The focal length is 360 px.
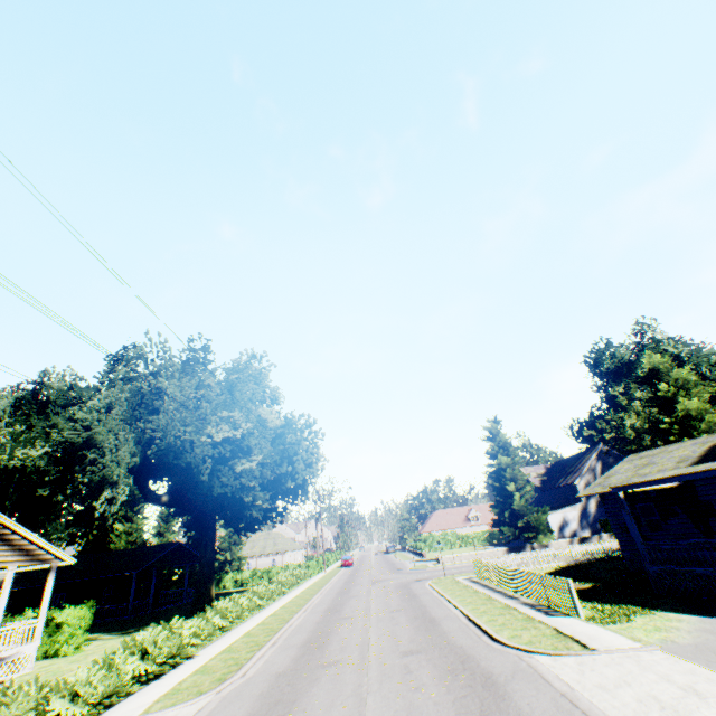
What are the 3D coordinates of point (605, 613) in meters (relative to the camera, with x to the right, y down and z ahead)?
(9.29, 9.58, 13.41)

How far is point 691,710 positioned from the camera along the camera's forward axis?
260 inches

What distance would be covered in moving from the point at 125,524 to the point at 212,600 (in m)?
32.8

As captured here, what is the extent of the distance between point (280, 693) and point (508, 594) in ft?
45.1

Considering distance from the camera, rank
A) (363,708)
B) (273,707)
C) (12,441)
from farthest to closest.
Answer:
1. (12,441)
2. (273,707)
3. (363,708)

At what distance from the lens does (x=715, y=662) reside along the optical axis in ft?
28.0

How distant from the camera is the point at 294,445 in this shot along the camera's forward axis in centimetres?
3077

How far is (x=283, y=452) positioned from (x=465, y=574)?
17823 mm

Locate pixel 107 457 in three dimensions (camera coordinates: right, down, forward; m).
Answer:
(-16.17, 6.40, 23.16)

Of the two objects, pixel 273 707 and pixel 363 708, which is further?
pixel 273 707

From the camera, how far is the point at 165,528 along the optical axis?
51688 mm

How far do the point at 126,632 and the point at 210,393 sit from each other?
1815 cm

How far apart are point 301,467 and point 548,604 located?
21.0 m

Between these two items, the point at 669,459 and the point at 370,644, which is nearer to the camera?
the point at 370,644

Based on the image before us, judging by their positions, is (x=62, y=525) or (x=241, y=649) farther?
(x=62, y=525)

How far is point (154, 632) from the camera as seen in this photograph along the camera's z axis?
13656mm

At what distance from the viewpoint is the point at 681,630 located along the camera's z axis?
10.9m

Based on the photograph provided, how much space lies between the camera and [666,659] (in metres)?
9.02

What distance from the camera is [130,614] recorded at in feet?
101

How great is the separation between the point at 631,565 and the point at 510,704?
18.8 meters

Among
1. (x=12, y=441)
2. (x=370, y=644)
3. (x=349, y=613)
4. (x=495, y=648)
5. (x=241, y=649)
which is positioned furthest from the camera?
(x=12, y=441)

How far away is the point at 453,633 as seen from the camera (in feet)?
45.1

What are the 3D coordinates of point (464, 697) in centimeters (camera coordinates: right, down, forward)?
(253, 802, 846)
